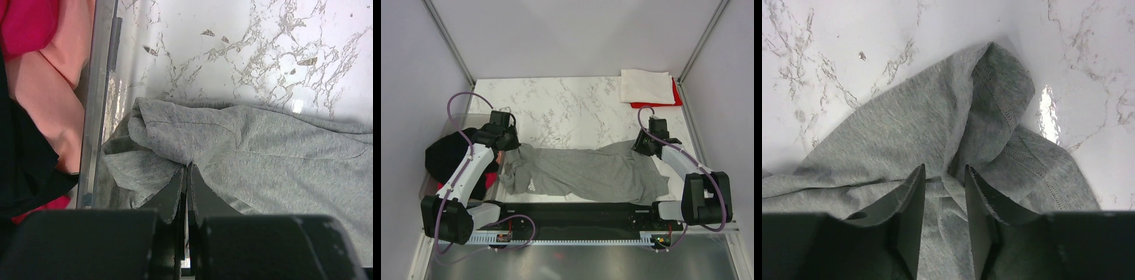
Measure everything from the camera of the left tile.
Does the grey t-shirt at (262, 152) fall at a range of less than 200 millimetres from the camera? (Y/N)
N

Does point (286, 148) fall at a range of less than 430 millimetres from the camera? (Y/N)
Y

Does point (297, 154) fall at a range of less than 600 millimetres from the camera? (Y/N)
Y

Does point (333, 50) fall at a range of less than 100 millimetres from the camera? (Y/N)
N

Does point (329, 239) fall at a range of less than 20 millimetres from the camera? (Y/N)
N

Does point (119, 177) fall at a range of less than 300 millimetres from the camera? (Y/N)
Y

